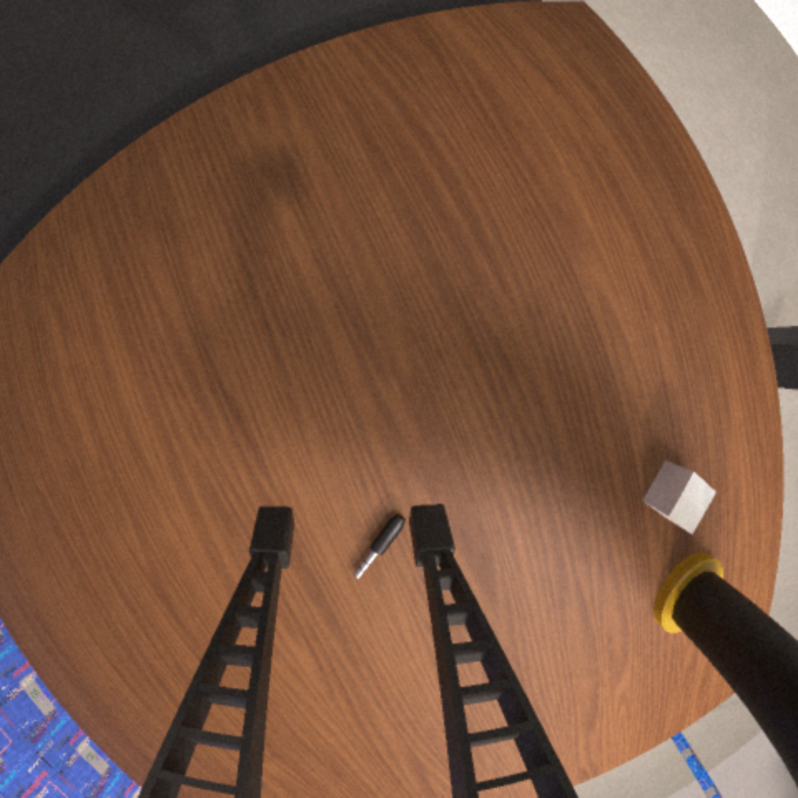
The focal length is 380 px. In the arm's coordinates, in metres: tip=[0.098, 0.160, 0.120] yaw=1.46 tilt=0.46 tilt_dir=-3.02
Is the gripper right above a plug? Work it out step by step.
Plug: at (381, 542)
Where the gripper would land: (377, 427)
Error right in the picture: about 0.005 m
Error up in the picture: about -0.087 m
Picture right, in the arm's axes = (cos(yaw), sin(yaw)) = (cos(1.46), sin(1.46)) = (0.111, 0.994)
Picture up, in the arm's axes = (-sin(yaw), cos(yaw)) = (-0.994, 0.111)
Move = error right * picture right + error up * picture up = 0.005 * (0.111, 0.994) + (-0.087) * (-0.994, 0.111) = (0.087, -0.005) m
Target = tip + move = (0.098, 0.160) + (0.087, -0.005) = (0.185, 0.155) m
Length of the move = sqrt(0.087^2 + (-0.005)^2) = 0.087 m
Lined up (within 0.02 m)? 0.087 >= 0.02, so no
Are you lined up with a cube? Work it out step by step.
Cube: at (679, 496)
Where the gripper would land: (377, 427)
Error right in the picture: about 0.244 m
Error up in the picture: about -0.053 m
Picture right, in the arm's axes = (cos(yaw), sin(yaw)) = (cos(1.46), sin(1.46)) = (0.111, 0.994)
Picture up, in the arm's axes = (-sin(yaw), cos(yaw)) = (-0.994, 0.111)
Move = error right * picture right + error up * picture up = 0.244 * (0.111, 0.994) + (-0.053) * (-0.994, 0.111) = (0.080, 0.237) m
Target = tip + move = (0.098, 0.160) + (0.080, 0.237) = (0.178, 0.397) m
Length of the move = sqrt(0.080^2 + 0.237^2) = 0.250 m
Lined up (within 0.02 m)? 0.250 >= 0.02, so no
